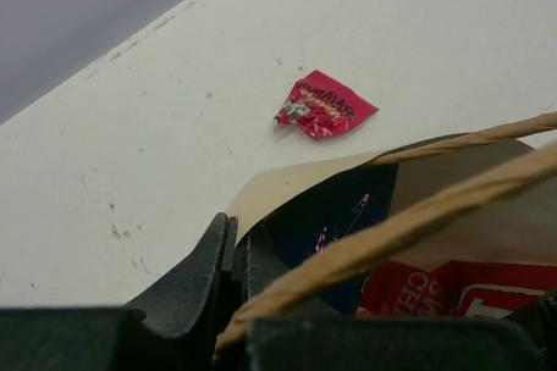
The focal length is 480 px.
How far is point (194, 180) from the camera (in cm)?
49.5
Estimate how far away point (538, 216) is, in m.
0.217
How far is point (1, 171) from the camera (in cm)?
55.0
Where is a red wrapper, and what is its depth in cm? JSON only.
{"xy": [323, 106], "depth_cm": 48.7}
